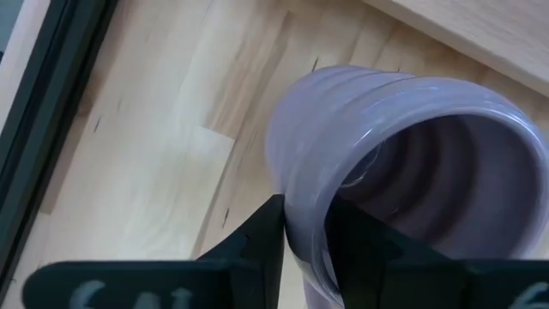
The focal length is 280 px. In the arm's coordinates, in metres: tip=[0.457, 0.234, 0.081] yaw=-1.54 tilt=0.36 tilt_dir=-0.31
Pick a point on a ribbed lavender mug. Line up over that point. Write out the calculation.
Ribbed lavender mug: at (420, 145)
Going straight down, the gripper lands at: (303, 206)
Offset right in the picture: about 0.059 m
Offset up in the picture: about 0.024 m
Picture right, in the arm's axes = (cos(yaw), sin(yaw)) = (cos(-1.54), sin(-1.54)) = (0.031, -1.000)
Picture up, in the arm's axes = (-sin(yaw), cos(yaw)) = (1.000, 0.031)
Move = offset right * picture right + offset up * picture up = 0.059 * (0.031, -1.000) + 0.024 * (1.000, 0.031) = (0.026, -0.058) m
Goal = tip + move = (0.457, 0.234) + (0.026, -0.058) = (0.483, 0.176) m
Distance to move = sqrt(0.026^2 + (-0.058)^2) = 0.064 m
Lined up already (within 0.02 m)? 0.064 >= 0.02, so no
